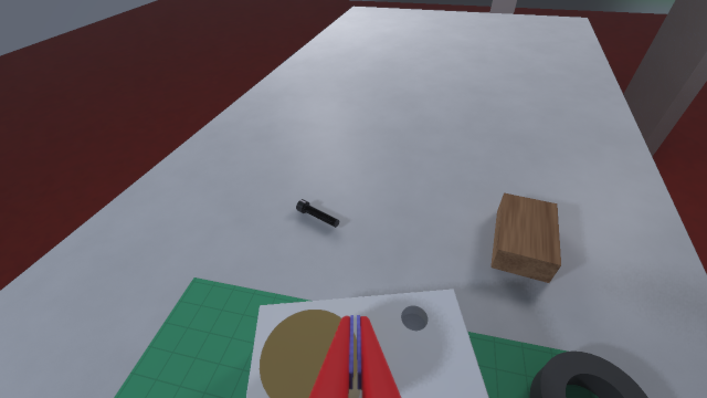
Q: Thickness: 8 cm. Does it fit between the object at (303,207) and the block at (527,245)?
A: Yes.
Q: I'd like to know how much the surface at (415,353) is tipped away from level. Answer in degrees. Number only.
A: 0
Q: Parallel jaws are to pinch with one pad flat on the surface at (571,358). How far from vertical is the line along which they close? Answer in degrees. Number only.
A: 0
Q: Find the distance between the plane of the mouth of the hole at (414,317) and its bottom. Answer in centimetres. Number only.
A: 1
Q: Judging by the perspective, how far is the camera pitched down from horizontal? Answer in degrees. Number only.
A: 44
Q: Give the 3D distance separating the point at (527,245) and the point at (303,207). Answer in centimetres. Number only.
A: 19
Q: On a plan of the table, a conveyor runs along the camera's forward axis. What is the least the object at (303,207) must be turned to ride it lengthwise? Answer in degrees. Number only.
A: 52
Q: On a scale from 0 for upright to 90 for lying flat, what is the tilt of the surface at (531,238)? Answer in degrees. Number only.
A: 90
